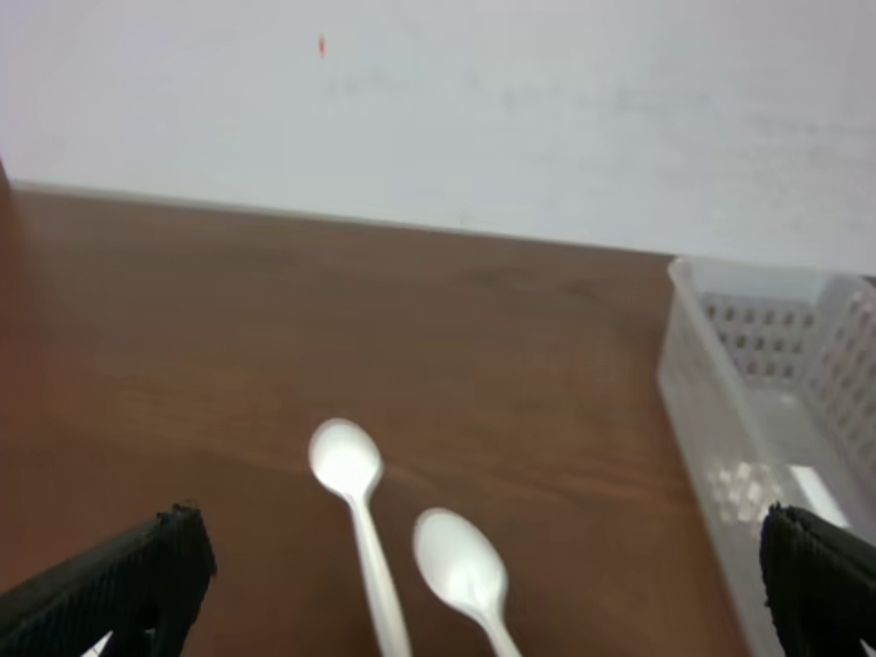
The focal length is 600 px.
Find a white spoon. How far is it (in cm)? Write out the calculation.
Position in the image: (460, 564)
Endpoints: (451, 605), (498, 557)
Size in pixels = √((498 − 451)² + (605 − 557)²) = 67 px
True size ≈ 3.2 cm
Distance from the camera = focal length × true size ÷ size in pixels = 600 × 3.2 ÷ 67 = 28.7 cm
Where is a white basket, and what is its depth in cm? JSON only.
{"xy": [836, 422], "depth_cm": 37.3}
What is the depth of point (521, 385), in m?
0.405
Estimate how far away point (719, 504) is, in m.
0.298
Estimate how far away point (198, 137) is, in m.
0.585
